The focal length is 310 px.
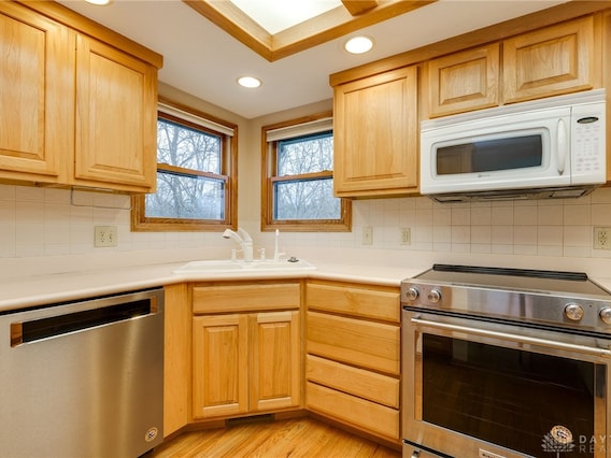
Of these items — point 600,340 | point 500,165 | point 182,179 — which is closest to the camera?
point 600,340

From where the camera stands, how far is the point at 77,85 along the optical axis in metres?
1.53

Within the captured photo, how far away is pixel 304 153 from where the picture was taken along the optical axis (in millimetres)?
2633

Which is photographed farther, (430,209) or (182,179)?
(182,179)

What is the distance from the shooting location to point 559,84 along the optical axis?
1370 millimetres

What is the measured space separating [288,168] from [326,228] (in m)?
0.67

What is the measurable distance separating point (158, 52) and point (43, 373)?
1676mm

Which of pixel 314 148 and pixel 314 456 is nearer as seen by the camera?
pixel 314 456

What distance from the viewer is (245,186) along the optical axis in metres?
2.82

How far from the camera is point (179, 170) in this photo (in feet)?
7.70

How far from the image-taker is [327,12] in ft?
5.18

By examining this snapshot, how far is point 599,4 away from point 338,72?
1.27 m

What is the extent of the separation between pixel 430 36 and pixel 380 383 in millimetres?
1828

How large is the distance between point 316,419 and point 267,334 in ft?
2.09

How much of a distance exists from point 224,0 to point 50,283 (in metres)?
1.54

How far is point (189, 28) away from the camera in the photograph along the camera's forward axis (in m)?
1.58

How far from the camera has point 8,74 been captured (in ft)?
4.38

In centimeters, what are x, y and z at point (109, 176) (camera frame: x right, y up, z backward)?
(-102, 27, -165)

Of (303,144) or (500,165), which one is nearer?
(500,165)

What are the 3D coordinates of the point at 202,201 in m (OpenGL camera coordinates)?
(-0.83, 0.22, -2.55)

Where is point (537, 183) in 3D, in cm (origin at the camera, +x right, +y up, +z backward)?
(107, 21, -138)

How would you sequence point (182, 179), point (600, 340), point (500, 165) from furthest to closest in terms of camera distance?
point (182, 179)
point (500, 165)
point (600, 340)

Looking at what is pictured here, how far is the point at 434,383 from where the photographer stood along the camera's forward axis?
4.65 ft
